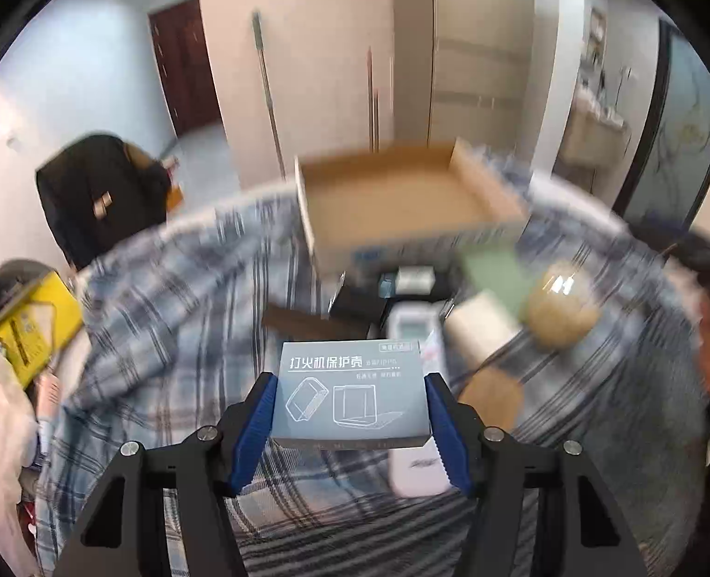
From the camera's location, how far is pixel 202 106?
291.5cm

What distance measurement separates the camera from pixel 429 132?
1.111 meters

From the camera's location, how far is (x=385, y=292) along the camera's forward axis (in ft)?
0.808

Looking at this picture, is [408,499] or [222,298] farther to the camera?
[222,298]

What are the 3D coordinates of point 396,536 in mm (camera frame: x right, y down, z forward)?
(27, 152, 124)

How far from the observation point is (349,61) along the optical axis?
114.5 cm

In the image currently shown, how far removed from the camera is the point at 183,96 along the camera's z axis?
271.3 cm

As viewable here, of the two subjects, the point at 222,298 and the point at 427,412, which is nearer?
the point at 427,412

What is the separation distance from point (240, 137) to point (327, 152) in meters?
0.512

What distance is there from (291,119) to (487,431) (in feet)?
5.312

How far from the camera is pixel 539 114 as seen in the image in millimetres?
1156

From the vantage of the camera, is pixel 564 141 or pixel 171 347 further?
pixel 564 141

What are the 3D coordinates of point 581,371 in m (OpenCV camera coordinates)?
(0.214, 0.074, 0.196)

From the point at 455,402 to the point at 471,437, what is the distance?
19mm

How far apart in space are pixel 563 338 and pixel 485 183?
231 mm

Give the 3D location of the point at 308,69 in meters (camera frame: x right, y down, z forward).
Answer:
(-0.232, -1.133, 1.139)

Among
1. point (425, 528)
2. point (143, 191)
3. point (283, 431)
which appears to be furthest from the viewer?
point (143, 191)

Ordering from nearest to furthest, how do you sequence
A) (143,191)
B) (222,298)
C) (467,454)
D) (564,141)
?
(467,454), (222,298), (143,191), (564,141)

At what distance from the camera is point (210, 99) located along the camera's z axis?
2.883 m

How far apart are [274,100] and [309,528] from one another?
1621 millimetres

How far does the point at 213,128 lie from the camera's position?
3207 mm

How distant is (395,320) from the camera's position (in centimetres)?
22.6

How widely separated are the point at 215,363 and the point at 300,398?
0.488 feet
